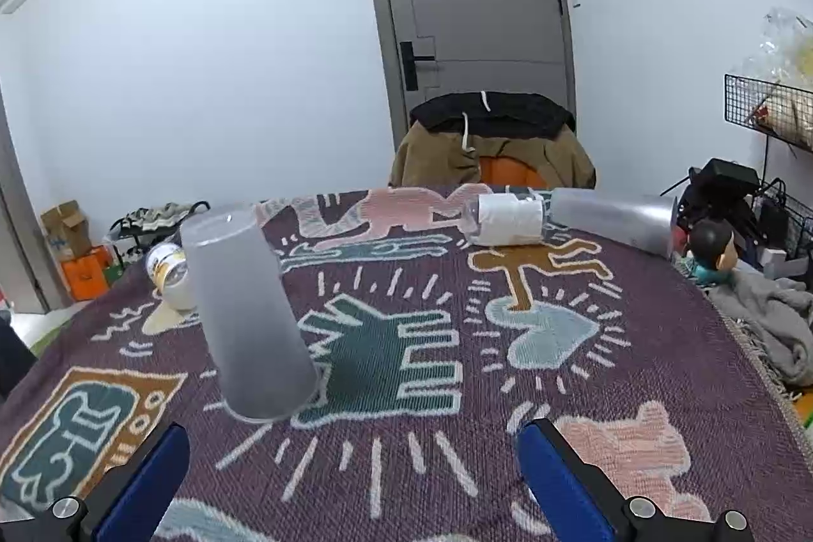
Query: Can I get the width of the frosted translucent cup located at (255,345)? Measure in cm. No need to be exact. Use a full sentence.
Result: For the frosted translucent cup located at (255,345), the width is 6 cm.
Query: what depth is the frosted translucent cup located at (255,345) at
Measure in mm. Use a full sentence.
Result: In this image, the depth of the frosted translucent cup located at (255,345) is roughly 261 mm.
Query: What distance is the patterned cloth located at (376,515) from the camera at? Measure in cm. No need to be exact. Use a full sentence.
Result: The depth of the patterned cloth located at (376,515) is 21 cm.
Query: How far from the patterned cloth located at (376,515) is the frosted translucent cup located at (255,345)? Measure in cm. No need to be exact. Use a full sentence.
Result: The distance from the frosted translucent cup located at (255,345) to the patterned cloth located at (376,515) is 14 cm.
